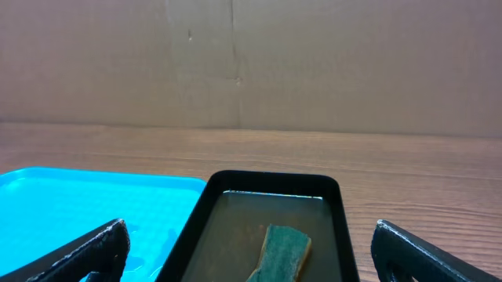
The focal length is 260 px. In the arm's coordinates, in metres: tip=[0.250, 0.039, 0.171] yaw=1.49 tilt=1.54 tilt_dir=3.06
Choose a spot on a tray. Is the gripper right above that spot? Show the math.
Tray: at (249, 200)
Spot straight below the gripper: below the image
Offset right in the image ≈ -0.008 m
Offset up in the image ≈ 0.239 m
Image right, in the arm's axes = (cos(yaw), sin(yaw)) = (cos(1.49), sin(1.49)) = (0.081, 0.997)
Image up, in the arm's axes = (-sin(yaw), cos(yaw)) = (-0.997, 0.081)
Move = offset right × image right + offset up × image up = -0.008 × (0.081, 0.997) + 0.239 × (-0.997, 0.081) = (-0.239, 0.011) m
Target = tip + move = (0.250, 0.039) + (-0.239, 0.011) = (0.011, 0.050) m
Distance to move = √((-0.239)² + 0.011²) = 0.239 m
Lined up (within 0.02 m)? 0.239 ≥ 0.02, so no
